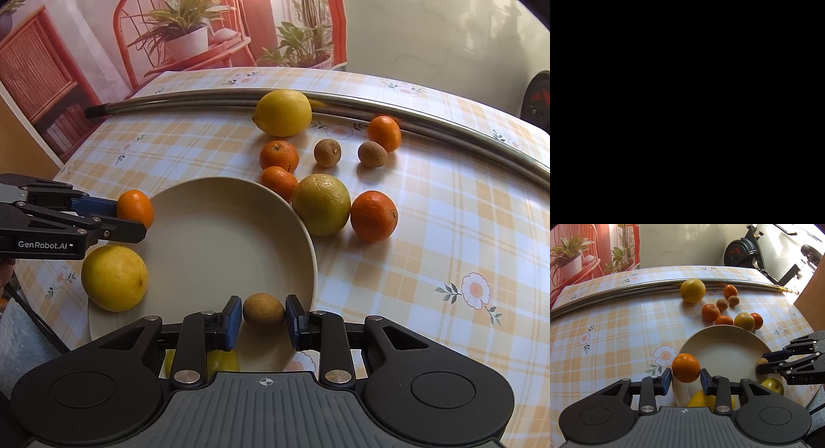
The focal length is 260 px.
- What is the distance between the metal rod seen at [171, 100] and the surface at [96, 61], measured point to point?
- 16.4 inches
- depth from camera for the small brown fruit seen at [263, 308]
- 5.3 inches
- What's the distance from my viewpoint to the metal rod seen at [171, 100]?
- 14.6 inches
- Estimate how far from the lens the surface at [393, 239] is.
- 7.5 inches
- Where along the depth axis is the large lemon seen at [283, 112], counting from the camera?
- 9.6 inches
